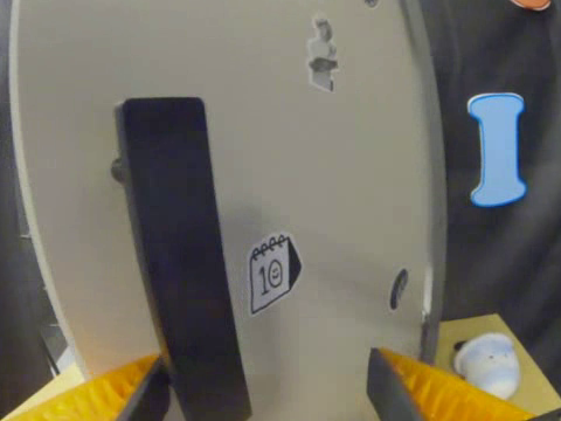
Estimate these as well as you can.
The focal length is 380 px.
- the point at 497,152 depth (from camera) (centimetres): 76.6
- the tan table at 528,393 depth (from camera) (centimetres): 55.2
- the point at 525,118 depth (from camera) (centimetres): 73.5
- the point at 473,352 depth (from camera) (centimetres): 66.8
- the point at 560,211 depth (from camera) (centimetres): 77.6
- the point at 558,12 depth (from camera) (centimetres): 63.7
